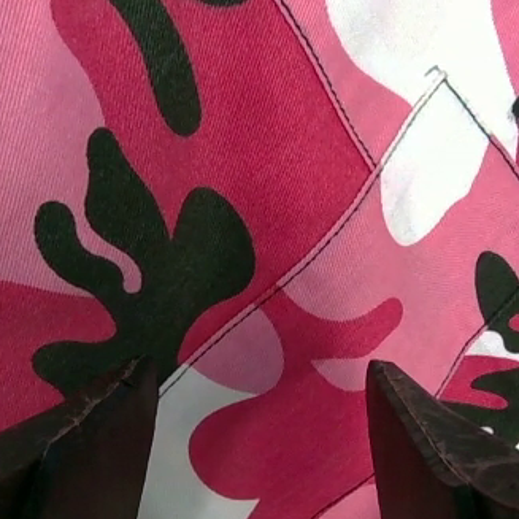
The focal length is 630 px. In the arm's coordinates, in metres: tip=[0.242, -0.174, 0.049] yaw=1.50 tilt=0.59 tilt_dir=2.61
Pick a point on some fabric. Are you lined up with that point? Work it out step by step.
Fabric: at (267, 156)
Where the gripper would land: (240, 340)
Gap right in the image ≈ 0.008 m
Gap up in the image ≈ 0.049 m
Image right, in the arm's axes = (cos(yaw), sin(yaw)) = (cos(1.50), sin(1.50)) = (0.071, 0.997)
Image up, in the arm's axes = (-sin(yaw), cos(yaw)) = (-0.997, 0.071)
Move = gap right × image right + gap up × image up = 0.008 × (0.071, 0.997) + 0.049 × (-0.997, 0.071) = (-0.048, 0.011) m
Goal = tip + move = (0.242, -0.174) + (-0.048, 0.011) = (0.194, -0.163) m
Length of the move = √((-0.048)² + 0.011²) = 0.049 m
Lined up (within 0.02 m)? 0.049 ≥ 0.02, so no
